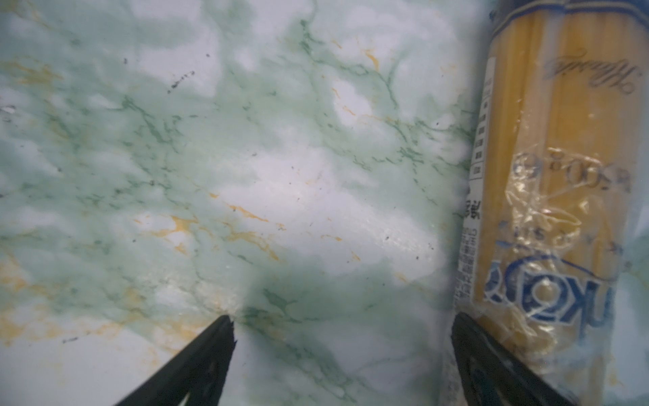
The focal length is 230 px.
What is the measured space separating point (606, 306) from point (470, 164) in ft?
0.23

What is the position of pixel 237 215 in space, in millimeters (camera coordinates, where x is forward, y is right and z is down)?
(107, -49, 8)

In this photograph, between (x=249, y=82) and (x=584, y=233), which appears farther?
(x=249, y=82)

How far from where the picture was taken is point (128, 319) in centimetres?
10.2

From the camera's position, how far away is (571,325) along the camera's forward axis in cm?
8.2

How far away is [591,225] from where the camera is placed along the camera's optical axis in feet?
0.27

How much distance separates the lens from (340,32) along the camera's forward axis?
112 millimetres

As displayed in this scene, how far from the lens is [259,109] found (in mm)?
108

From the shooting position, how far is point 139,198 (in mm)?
103

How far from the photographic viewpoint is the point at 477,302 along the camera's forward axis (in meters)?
0.09

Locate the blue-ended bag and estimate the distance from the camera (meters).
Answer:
(555, 176), 0.085 meters

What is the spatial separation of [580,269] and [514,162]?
0.04 meters

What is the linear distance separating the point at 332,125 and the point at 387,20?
2.24 inches

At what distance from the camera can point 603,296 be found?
0.09 m

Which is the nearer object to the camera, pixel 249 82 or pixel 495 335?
pixel 495 335

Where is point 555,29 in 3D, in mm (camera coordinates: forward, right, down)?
(88, 82, -61)

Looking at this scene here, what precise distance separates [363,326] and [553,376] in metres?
0.07

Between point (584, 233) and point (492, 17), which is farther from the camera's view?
point (492, 17)
